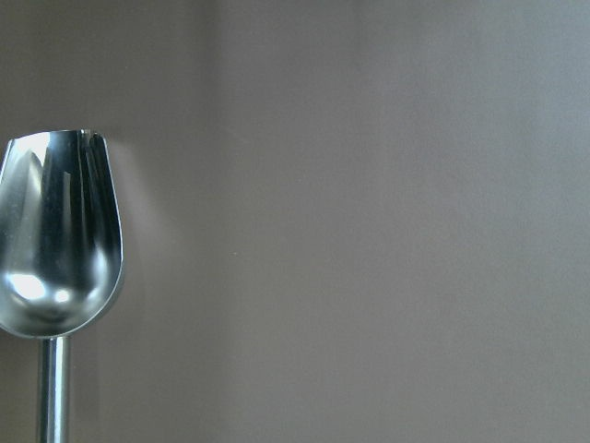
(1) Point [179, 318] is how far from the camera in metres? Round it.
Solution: 0.32 metres
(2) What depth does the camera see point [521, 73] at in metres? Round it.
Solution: 0.32 metres
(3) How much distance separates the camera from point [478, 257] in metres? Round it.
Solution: 0.32 metres
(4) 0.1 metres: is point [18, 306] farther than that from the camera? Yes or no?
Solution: yes
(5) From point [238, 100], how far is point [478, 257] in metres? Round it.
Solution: 0.21 metres
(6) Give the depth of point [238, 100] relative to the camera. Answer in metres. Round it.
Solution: 0.32 metres
